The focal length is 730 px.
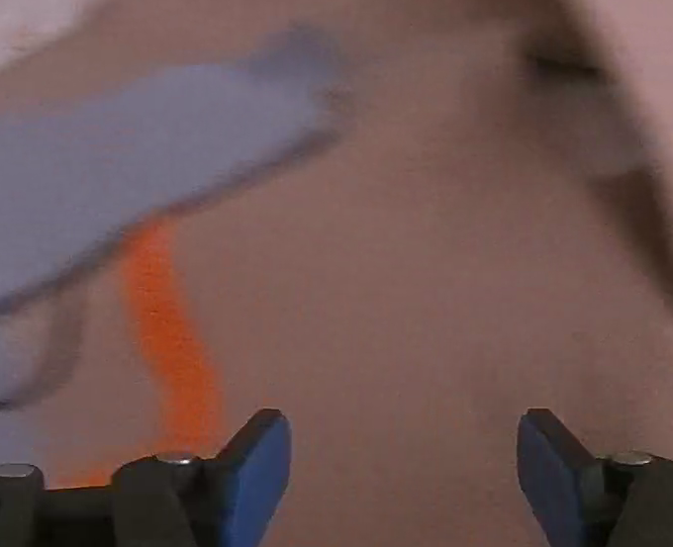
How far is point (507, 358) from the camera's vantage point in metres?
0.192

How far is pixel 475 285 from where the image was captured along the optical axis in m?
0.207

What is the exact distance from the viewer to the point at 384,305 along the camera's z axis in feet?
0.699

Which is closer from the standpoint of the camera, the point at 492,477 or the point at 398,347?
the point at 492,477

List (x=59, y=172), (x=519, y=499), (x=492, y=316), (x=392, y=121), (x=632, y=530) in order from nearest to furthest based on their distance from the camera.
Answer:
(x=632, y=530), (x=519, y=499), (x=492, y=316), (x=392, y=121), (x=59, y=172)

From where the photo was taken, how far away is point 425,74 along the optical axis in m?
0.248

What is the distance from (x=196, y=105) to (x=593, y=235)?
15.8 centimetres

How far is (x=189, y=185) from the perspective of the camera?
0.844 ft

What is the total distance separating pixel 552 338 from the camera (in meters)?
0.191

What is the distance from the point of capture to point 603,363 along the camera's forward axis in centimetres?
18.4

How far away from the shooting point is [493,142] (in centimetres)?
22.9

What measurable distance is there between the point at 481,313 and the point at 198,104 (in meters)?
0.143

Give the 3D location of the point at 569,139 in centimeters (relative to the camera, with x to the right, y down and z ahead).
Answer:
(7.3, -4.2, 22.1)

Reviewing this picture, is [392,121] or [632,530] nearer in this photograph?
[632,530]

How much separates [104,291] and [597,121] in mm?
174

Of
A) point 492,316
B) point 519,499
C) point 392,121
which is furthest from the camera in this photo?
point 392,121

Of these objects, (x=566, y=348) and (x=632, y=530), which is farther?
(x=566, y=348)

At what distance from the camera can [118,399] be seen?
0.224m

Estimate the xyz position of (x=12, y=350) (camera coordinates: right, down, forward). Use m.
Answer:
(-0.118, 0.028, 0.249)

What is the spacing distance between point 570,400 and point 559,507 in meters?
0.090

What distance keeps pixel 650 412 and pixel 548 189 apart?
76mm

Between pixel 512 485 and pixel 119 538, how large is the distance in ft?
0.396

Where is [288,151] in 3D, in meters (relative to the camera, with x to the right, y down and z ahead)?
(-0.017, -0.042, 0.252)
